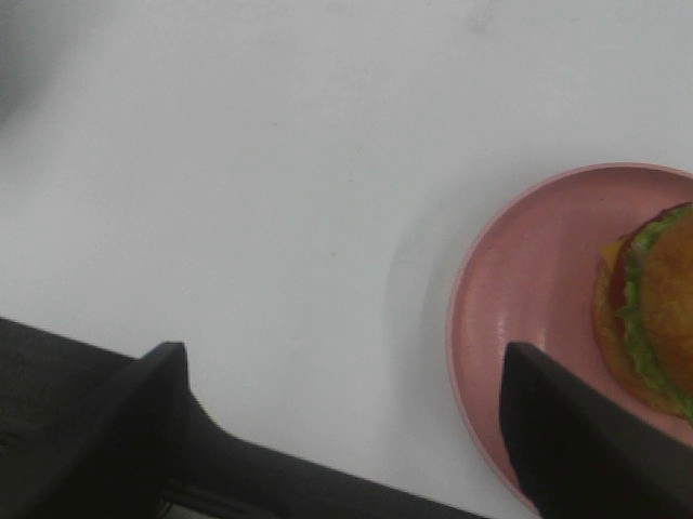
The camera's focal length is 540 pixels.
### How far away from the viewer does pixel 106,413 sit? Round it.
Depth: 3 inches.

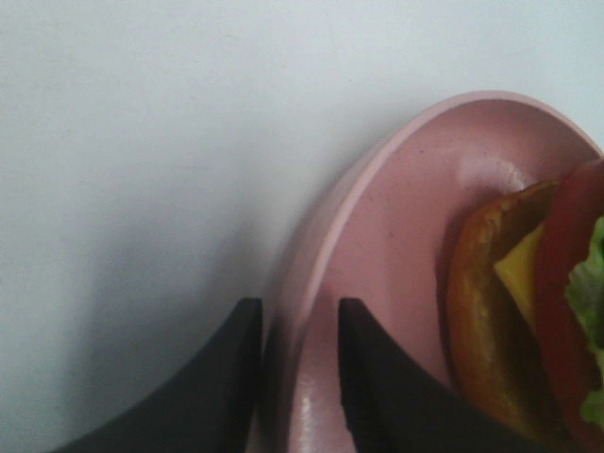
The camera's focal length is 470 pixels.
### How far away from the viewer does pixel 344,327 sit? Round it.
Depth: 4 inches.

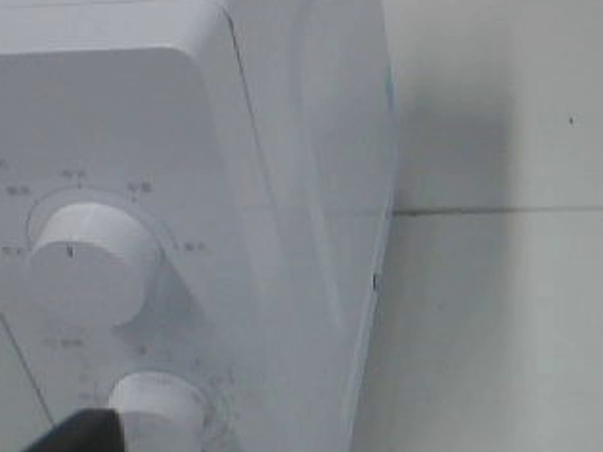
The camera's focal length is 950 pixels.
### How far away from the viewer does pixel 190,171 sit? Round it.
Depth: 12 inches.

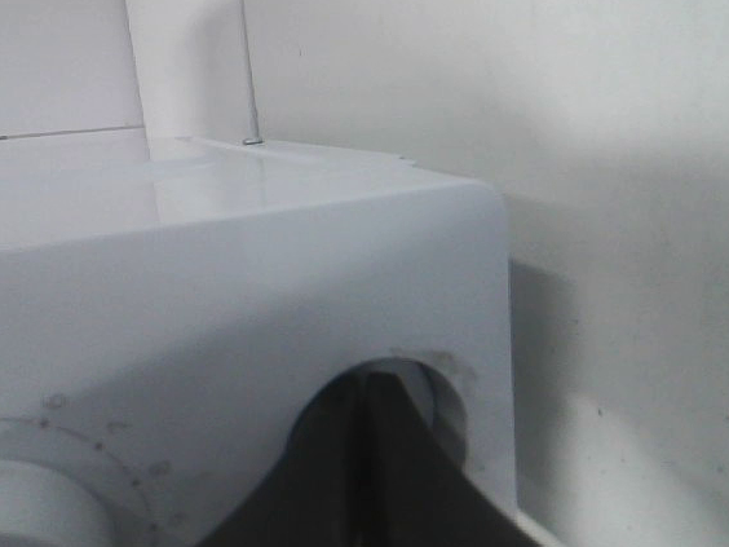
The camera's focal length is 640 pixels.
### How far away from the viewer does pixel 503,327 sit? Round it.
Depth: 5 inches.

